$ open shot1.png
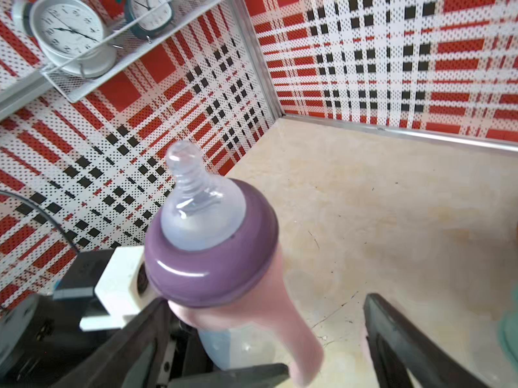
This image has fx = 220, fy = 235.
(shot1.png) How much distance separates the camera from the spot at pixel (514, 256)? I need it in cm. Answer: 32.0
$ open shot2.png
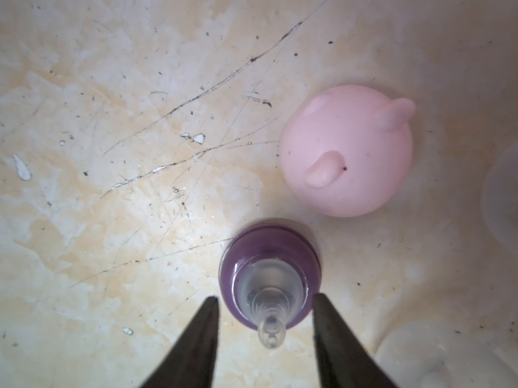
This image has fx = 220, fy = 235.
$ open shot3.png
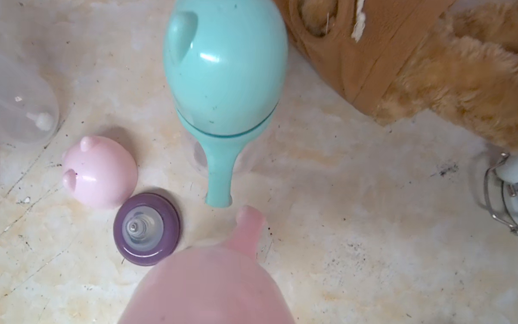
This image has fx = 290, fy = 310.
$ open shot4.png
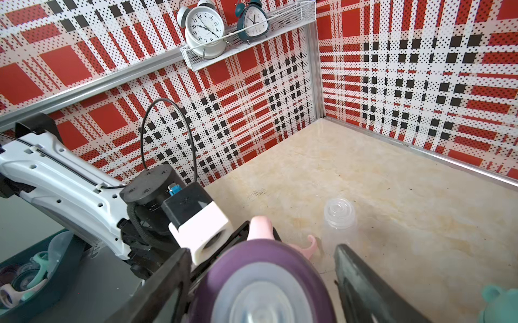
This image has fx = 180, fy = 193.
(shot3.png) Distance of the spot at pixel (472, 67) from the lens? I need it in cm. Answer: 25.2
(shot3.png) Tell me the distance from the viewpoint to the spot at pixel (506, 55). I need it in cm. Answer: 25.4
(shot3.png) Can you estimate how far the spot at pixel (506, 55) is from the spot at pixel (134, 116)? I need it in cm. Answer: 31.6
